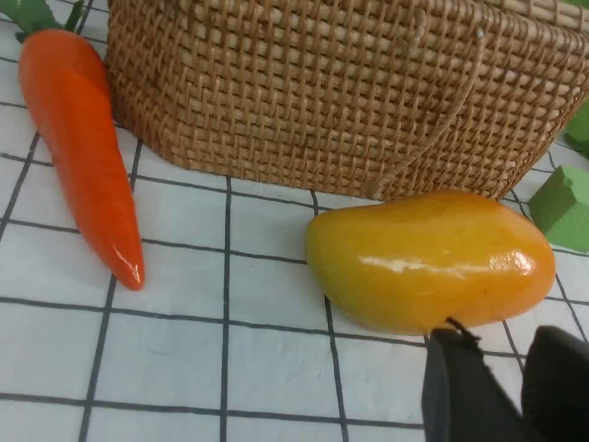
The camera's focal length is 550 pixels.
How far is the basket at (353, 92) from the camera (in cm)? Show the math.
Real size ≈ 24.5 cm
Edge pixels: (113, 100), (583, 100)
Apparent size = 583 - 113 = 470 px
Distance = focal length · real size / apparent size = 550 · 24.5 / 470 = 28.7 cm
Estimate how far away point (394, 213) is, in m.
0.253
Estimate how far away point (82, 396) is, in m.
0.204
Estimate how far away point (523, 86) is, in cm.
26.4
